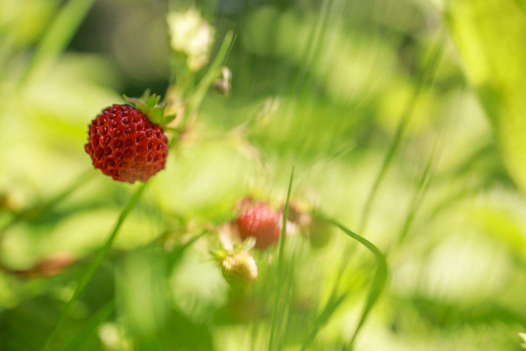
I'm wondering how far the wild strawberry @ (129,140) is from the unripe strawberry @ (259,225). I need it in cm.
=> 2.6 centimetres
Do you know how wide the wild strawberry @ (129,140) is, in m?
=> 0.013 metres
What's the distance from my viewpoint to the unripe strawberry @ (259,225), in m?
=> 0.089 metres
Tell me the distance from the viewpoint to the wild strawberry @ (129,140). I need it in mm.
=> 83 millimetres
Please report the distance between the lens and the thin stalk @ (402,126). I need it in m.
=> 0.090 metres
